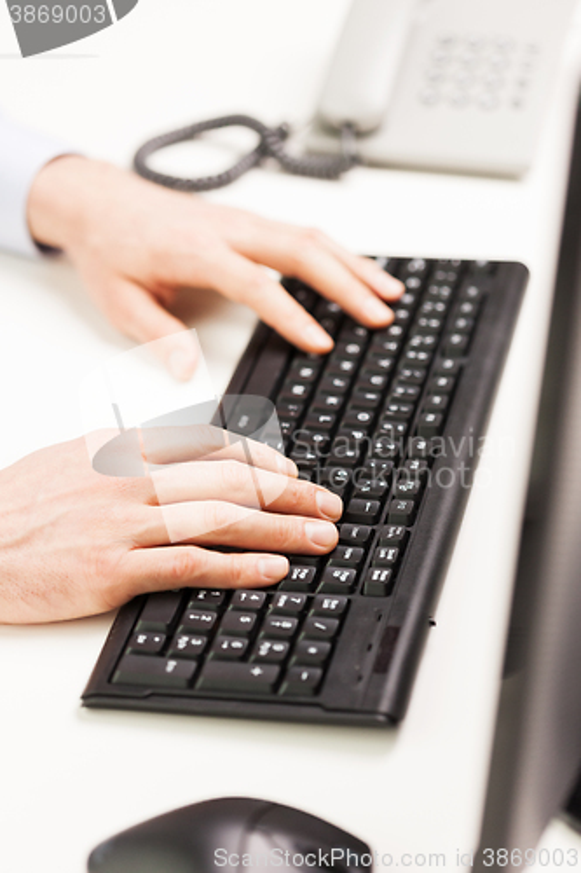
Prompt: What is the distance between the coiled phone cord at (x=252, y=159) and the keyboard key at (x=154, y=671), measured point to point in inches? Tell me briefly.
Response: My estimate is 20.1 inches.

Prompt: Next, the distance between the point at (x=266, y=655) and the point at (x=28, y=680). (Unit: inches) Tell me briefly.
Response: approx 5.1 inches

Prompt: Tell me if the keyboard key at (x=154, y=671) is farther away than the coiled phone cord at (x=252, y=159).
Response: No

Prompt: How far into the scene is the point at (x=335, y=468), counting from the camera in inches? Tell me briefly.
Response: 28.7 inches or so.

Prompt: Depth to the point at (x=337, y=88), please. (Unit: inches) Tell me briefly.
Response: Estimated at 39.4 inches.

